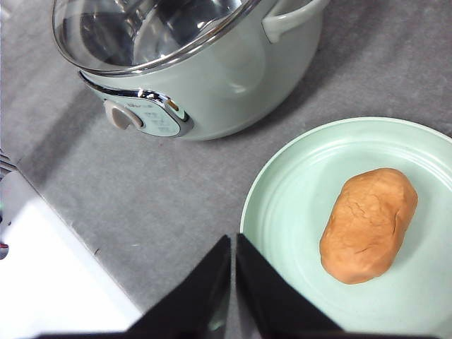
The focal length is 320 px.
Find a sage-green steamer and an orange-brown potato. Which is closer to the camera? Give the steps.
Sage-green steamer: at (212, 92), depth ~ 26.5 cm
Orange-brown potato: at (368, 224), depth ~ 21.7 cm
Compare the depths: 21.7 < 26.5
Closer to the camera: orange-brown potato
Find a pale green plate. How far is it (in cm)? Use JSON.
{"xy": [296, 198], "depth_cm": 29.6}
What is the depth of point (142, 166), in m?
0.384
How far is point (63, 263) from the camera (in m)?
0.374
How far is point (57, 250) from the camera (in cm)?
38.3
